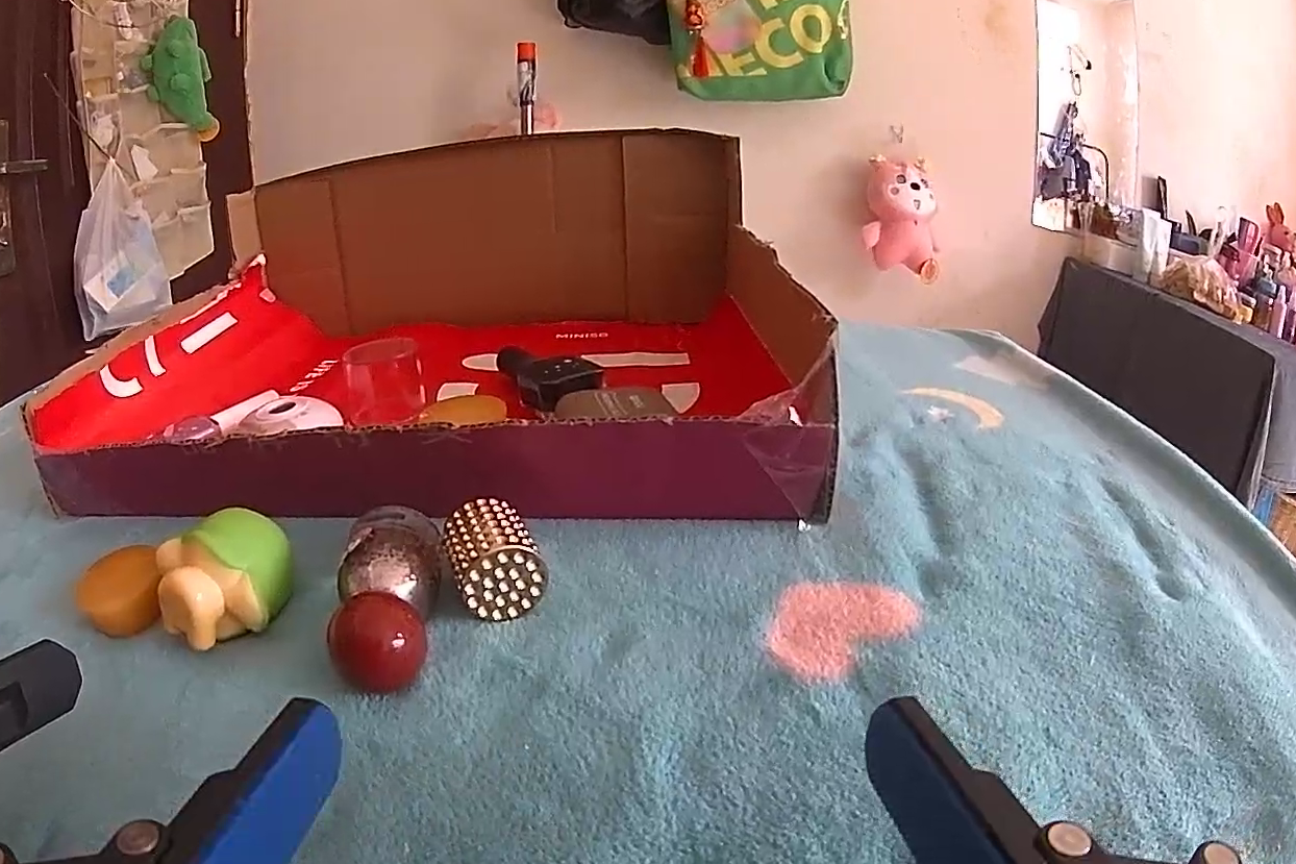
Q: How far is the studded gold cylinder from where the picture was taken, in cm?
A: 17.4 centimetres
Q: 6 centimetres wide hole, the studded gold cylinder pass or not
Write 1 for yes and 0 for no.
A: 1
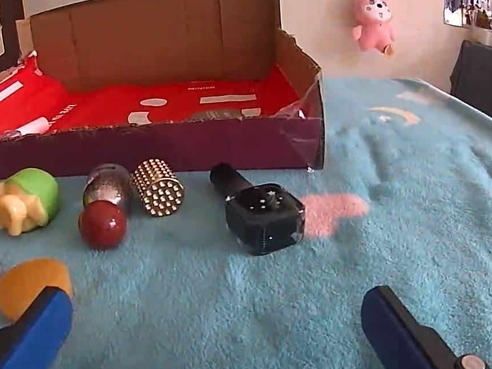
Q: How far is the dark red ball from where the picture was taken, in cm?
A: 17.5 centimetres
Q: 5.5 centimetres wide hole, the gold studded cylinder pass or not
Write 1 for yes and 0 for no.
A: 1
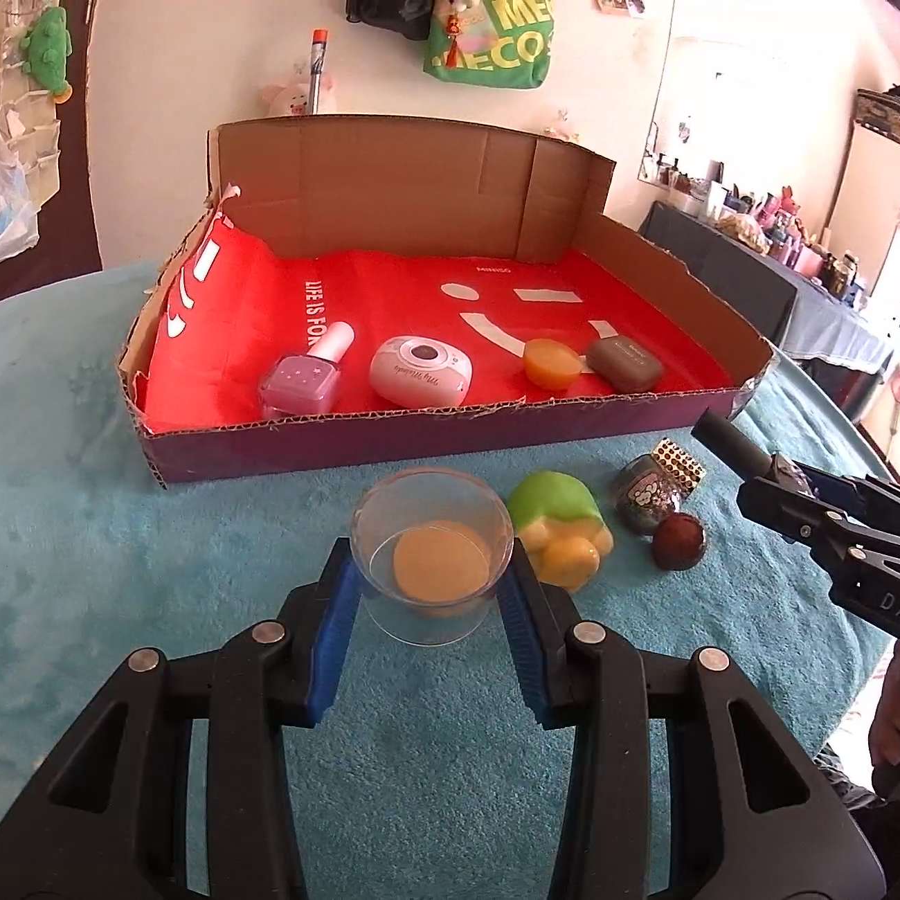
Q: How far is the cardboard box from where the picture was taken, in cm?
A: 31.0 centimetres
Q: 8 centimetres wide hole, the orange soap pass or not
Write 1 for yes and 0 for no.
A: 1
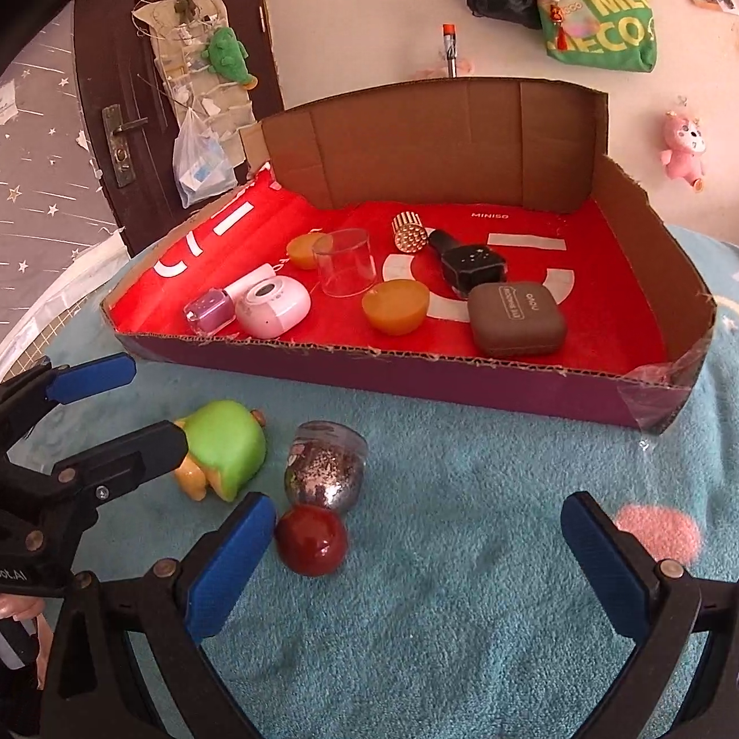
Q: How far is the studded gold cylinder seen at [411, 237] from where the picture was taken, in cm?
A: 24.6 centimetres
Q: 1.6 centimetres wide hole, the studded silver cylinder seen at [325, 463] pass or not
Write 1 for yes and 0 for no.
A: 0
